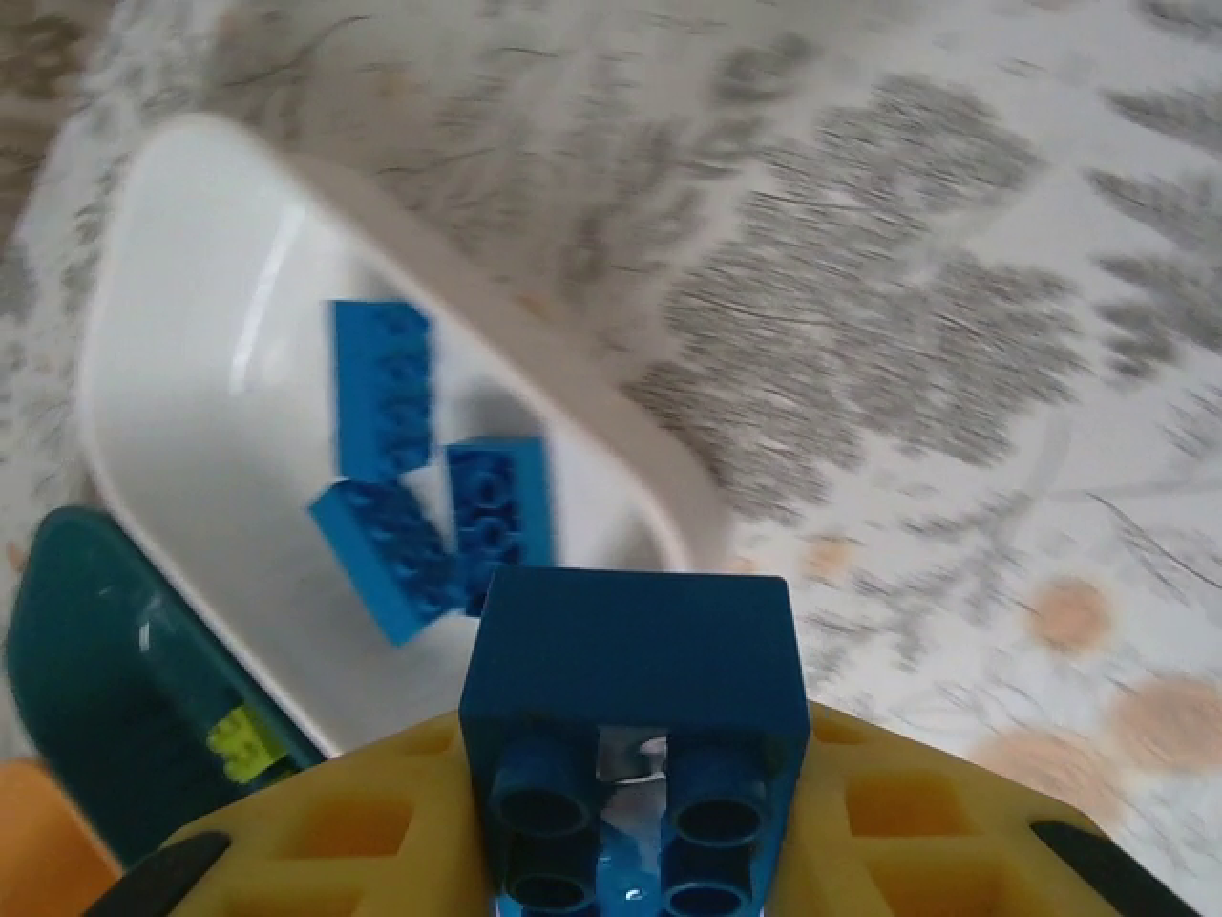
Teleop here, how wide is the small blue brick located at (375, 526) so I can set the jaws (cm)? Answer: 3.6
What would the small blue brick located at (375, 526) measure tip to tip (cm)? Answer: 6.0
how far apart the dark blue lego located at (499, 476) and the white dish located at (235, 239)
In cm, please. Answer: 13.8
